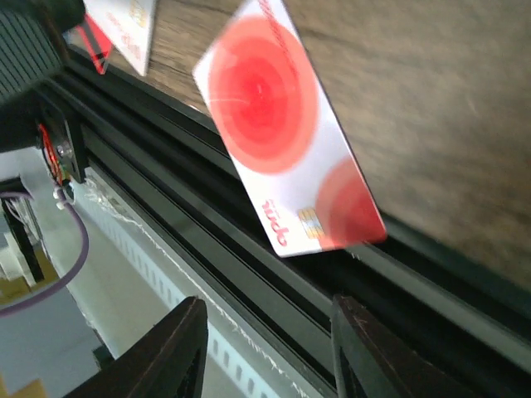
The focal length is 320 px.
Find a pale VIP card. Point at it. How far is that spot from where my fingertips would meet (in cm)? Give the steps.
Where the fingertips would meet: pixel (269, 315), depth ≈ 9.5 cm
Pale VIP card: pixel (259, 84), depth ≈ 11.2 cm
Ahead = object depth - fingertip depth = 11.2 - 9.5 = 1.7 cm
Right of the fingertips ≈ -0.3 cm
Down from the fingertips ≈ -7.4 cm
Total distance = √(ahead² + right² + down²) = √(1.7² + (-0.3)² + (-7.4)²) = 7.6 cm
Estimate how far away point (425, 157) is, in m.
0.08
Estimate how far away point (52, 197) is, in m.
0.46
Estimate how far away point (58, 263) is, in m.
0.70
